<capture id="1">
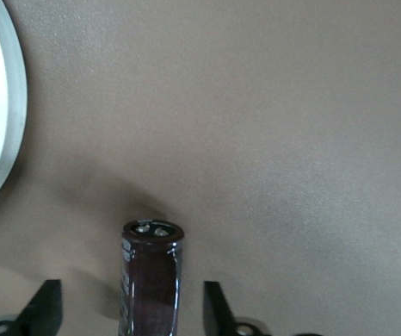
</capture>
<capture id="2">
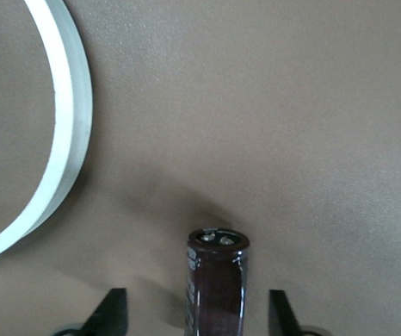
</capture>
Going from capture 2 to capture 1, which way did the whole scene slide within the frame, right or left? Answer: left
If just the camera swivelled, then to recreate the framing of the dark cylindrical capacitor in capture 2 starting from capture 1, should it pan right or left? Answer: left
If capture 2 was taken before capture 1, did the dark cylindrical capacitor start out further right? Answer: yes
